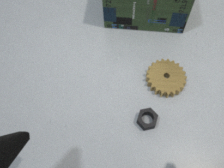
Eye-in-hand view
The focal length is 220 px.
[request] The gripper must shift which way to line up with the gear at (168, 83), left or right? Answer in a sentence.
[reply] With the gripper as reference, the gear at (168, 83) sits to the right.
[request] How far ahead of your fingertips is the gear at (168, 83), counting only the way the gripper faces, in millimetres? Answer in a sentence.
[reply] For the fingertips to be even with the gear at (168, 83), the arm must advance 88 mm.
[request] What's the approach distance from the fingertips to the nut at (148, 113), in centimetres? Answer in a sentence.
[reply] The approach-axis offset between the TCP and the nut at (148, 113) is 7 cm.
